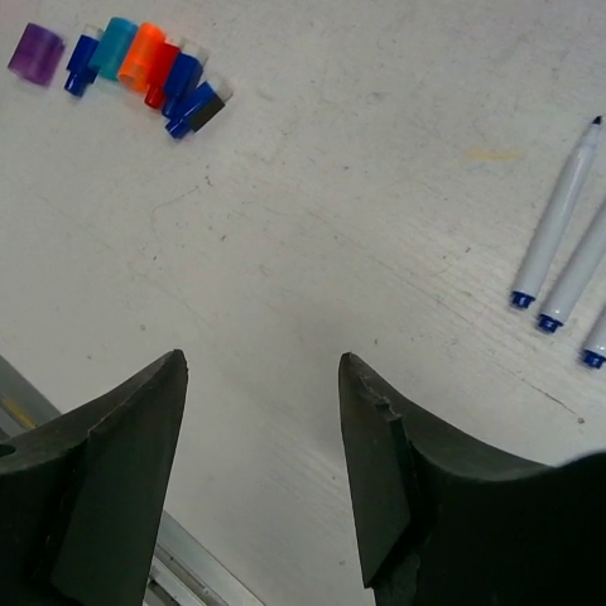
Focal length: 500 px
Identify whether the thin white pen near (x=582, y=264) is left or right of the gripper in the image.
Right.
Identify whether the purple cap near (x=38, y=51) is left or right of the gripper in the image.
Left.
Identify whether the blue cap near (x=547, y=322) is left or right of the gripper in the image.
Right.
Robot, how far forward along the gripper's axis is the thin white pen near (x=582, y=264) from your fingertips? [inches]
2.4 in.
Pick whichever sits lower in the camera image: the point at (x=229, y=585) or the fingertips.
The point at (x=229, y=585).
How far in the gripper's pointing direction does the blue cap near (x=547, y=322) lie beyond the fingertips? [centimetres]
4.5 cm.
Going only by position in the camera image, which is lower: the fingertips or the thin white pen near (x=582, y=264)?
The fingertips.
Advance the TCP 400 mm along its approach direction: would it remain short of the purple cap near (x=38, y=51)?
No.
